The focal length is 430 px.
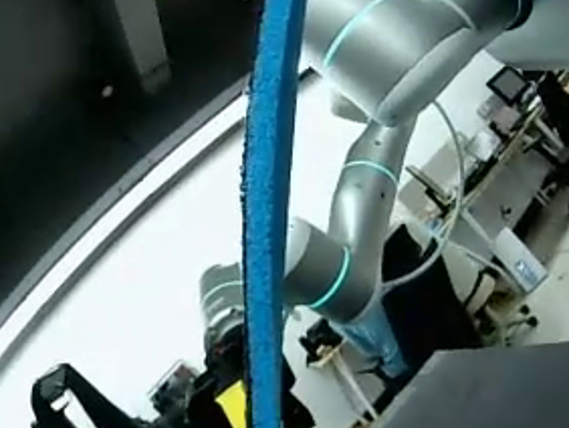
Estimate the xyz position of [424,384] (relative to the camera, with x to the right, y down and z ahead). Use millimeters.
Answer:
(320, 371, 865)

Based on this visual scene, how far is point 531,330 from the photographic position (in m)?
2.15

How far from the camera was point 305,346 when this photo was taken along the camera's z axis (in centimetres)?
266.5

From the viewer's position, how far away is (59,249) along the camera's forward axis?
2.75m

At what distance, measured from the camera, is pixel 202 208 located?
3360 mm

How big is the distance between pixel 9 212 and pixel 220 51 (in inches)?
84.42

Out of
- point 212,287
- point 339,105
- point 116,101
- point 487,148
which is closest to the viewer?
point 212,287

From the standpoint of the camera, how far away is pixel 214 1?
3.31m

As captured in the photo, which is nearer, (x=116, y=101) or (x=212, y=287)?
(x=212, y=287)

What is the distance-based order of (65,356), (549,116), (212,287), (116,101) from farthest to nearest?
(116,101) → (65,356) → (549,116) → (212,287)

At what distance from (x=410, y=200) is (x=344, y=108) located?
2.84 m

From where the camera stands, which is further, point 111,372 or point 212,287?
point 111,372

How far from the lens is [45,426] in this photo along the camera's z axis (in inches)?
75.57

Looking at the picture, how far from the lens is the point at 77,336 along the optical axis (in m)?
2.95

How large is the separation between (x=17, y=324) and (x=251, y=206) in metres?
3.31

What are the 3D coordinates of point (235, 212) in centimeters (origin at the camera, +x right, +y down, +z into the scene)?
(-38.7, -1.2, 335.4)

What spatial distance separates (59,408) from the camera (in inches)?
78.02

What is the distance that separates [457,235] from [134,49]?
2.62 m

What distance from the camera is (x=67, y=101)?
2860 millimetres

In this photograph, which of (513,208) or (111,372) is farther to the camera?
(513,208)

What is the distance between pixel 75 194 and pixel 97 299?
2.746 feet

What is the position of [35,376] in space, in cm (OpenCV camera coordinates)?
(-200.9, 120.6, 281.0)

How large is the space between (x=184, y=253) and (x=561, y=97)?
3086mm
